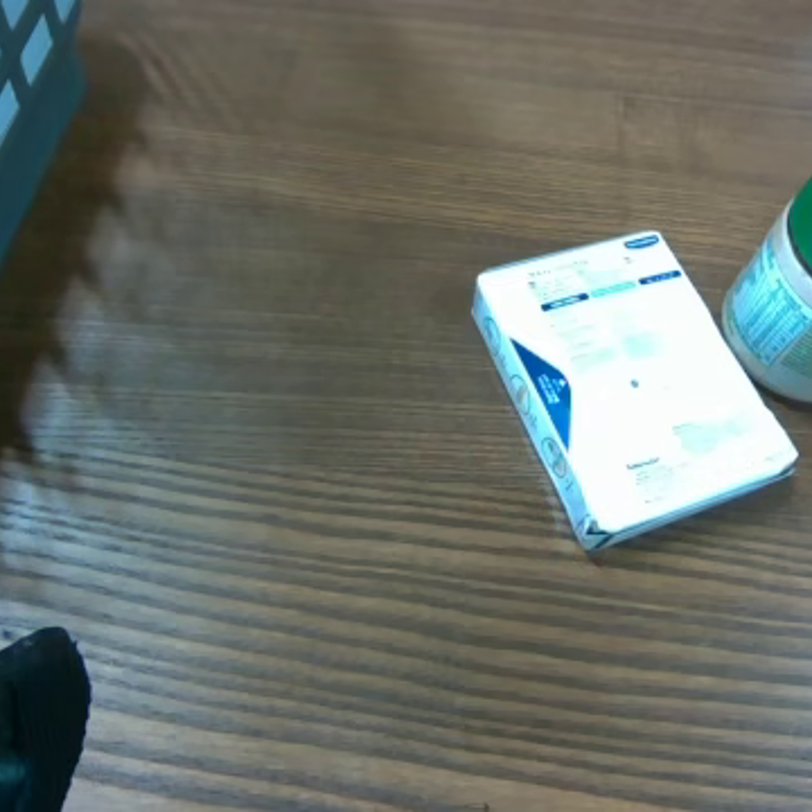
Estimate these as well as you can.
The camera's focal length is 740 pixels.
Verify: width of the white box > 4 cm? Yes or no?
yes
